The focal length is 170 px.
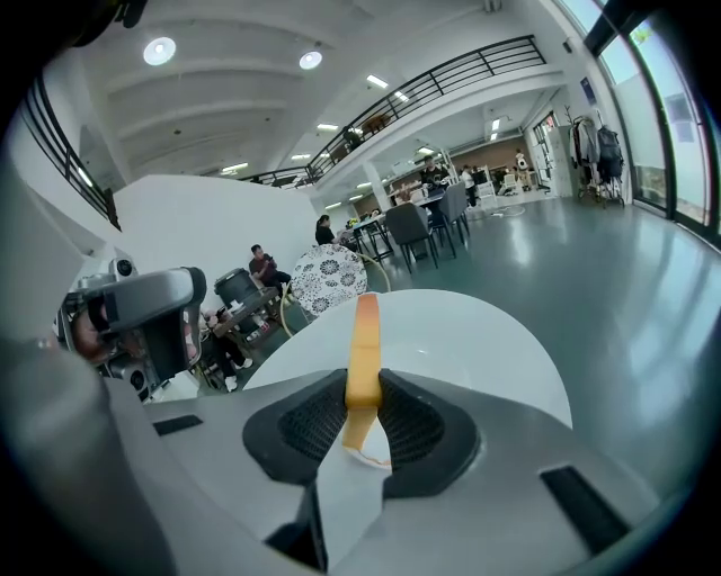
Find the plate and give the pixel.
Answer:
[372, 453]

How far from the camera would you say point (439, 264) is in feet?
6.219

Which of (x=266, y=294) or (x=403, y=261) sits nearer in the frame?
(x=266, y=294)

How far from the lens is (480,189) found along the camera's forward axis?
4.695 m

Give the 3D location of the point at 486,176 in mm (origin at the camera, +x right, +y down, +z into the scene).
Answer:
(4449, -3986, 4684)

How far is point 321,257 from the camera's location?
0.901m

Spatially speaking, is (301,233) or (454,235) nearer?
(454,235)

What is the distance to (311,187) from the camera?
5.279m

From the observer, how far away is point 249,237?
280.6 cm

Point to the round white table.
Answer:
[473, 339]

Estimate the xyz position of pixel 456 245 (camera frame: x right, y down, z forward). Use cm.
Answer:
(132.1, -56.8, 217.7)

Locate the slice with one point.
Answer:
(363, 339)

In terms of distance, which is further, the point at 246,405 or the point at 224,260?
the point at 224,260

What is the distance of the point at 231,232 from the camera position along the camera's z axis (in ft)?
8.346

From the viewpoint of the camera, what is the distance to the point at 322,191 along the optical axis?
17.406 feet

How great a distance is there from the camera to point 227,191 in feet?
8.098

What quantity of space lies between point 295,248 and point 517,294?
12.398 feet

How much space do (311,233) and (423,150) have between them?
466.6cm

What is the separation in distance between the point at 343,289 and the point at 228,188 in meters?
3.498

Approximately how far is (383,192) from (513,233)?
3.444m
